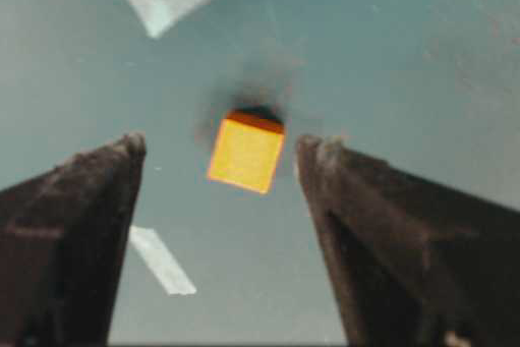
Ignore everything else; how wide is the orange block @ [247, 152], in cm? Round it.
3cm.
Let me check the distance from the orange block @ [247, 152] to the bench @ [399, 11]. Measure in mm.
88mm.
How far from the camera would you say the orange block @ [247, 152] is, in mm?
279mm.
